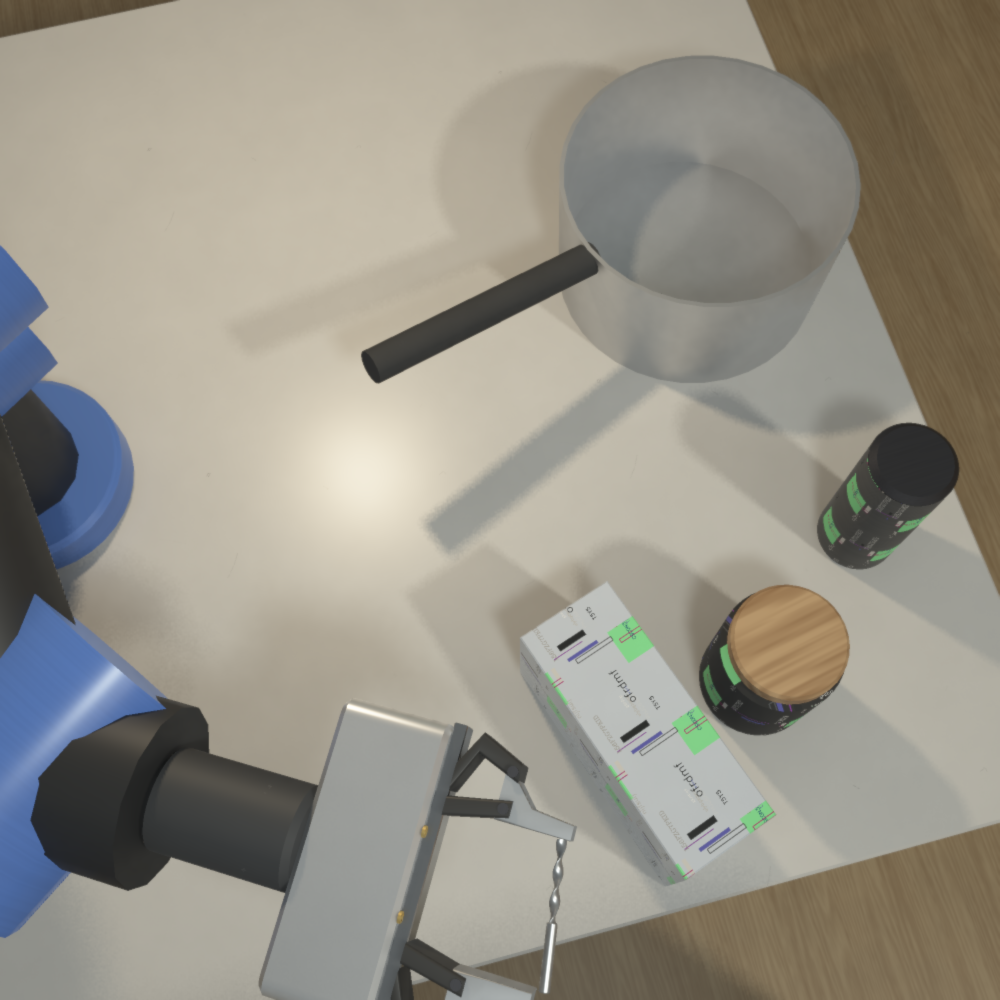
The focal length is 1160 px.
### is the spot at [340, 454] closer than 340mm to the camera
no

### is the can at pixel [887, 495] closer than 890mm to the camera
yes

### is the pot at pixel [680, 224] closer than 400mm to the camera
no

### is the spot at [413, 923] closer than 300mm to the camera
no

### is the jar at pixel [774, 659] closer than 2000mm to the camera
yes

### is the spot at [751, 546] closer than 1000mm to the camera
yes

